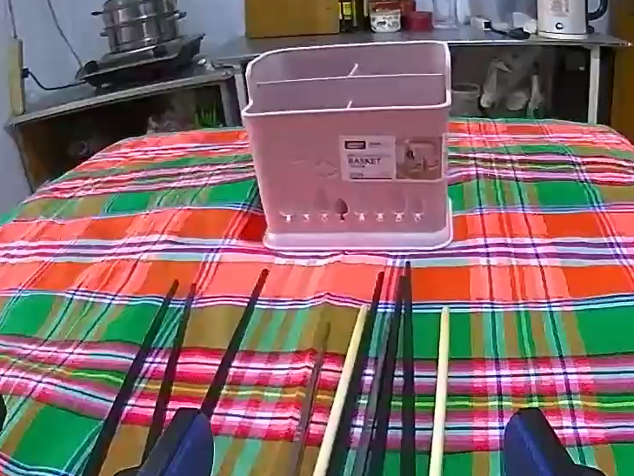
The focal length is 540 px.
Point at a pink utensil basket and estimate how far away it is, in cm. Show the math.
Position in the image: (345, 124)
Opposite edges: (251, 149), (444, 145)
Span in pixels = √((444 − 251)² + (149 − 145)²) = 193 px
Physical span ≈ 13.7 cm
Depth = focal length × physical span ÷ span in pixels = 540 × 13.7 ÷ 193 = 38.3 cm
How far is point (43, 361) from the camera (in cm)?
31.5
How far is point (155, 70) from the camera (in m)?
1.345
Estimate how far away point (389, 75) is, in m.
0.375
